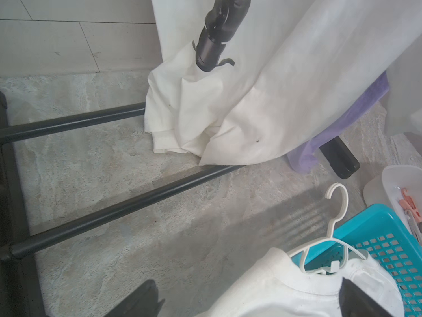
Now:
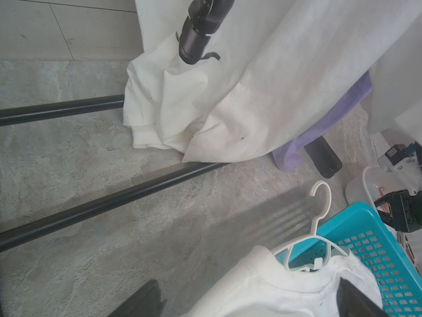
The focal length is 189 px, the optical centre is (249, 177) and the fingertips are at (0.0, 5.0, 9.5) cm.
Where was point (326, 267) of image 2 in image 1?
[343, 271]
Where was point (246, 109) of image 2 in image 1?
[261, 112]
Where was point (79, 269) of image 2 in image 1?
[107, 266]
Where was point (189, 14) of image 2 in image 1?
[206, 24]
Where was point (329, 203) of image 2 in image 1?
[346, 205]
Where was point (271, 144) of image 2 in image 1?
[286, 146]
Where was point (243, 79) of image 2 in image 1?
[257, 83]
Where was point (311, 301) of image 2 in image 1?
[328, 304]
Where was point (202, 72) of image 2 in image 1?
[218, 78]
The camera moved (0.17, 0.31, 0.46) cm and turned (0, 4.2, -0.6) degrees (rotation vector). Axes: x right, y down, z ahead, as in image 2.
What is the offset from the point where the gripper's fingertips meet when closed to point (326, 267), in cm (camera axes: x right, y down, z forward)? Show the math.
Same point in image 1: (343, 271)
Lens distortion: small
Without the rotation = (343, 271) rotated by (0, -4.2, 0.6) degrees = (325, 269)
Disparity in y = 269 - 267 = 2 px, too small to triangulate
Depth by eye ≈ 24.6 cm
Right of the camera ≈ 10.0 cm
Down from the camera ≈ 11.0 cm
From the fingertips = (right, down, depth) - fingertips = (10.0, 11.0, 24.6) - (0.0, 5.0, 9.5) = (10.0, 6.0, 15.1) cm
Between the fingers? no
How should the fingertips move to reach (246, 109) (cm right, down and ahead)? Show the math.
Same point in image 1: (261, 112)
Lens distortion: small
Without the rotation = (261, 112) rotated by (0, -4.2, 0.6) degrees = (248, 112)
Disparity in y = 112 - 109 = 3 px, too small to triangulate
Depth by eye ≈ 25.9 cm
Right of the camera ≈ -0.4 cm
Down from the camera ≈ -8.7 cm
From the fingertips = (right, down, depth) - fingertips = (-0.4, -8.7, 25.9) - (0.0, 5.0, 9.5) = (-0.4, -13.7, 16.4) cm
Between the fingers? no
